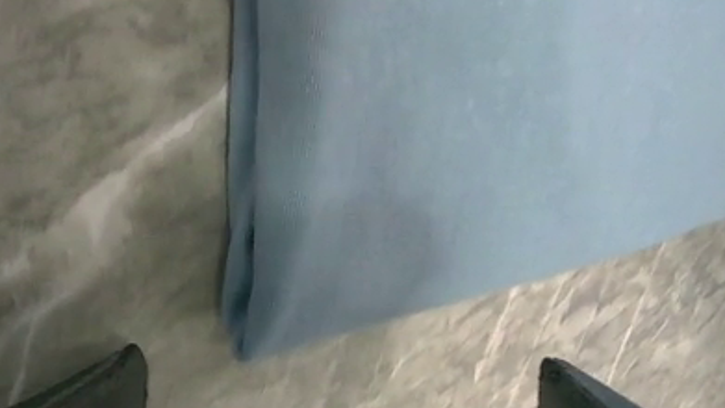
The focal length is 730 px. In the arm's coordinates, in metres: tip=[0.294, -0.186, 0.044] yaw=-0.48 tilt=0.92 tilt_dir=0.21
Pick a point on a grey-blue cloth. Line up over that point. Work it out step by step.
Grey-blue cloth: at (516, 43)
Spot straight below the gripper: (250, 327)
Offset right in the image ≈ 0.088 m
Offset up in the image ≈ 0.062 m
Image right, in the arm's axes = (cos(yaw), sin(yaw)) = (cos(-0.48), sin(-0.48)) = (0.887, -0.462)
Image up, in the arm's axes = (-sin(yaw), cos(yaw)) = (0.462, 0.887)
Move = offset right · image right + offset up · image up = 0.088 · (0.887, -0.462) + 0.062 · (0.462, 0.887) = (0.107, 0.014) m
Target = tip + move = (0.294, -0.186) + (0.107, 0.014) = (0.401, -0.172) m
Distance to move = √(0.107² + 0.014²) = 0.108 m
Lined up already (within 0.02 m)? 0.108 ≥ 0.02, so no
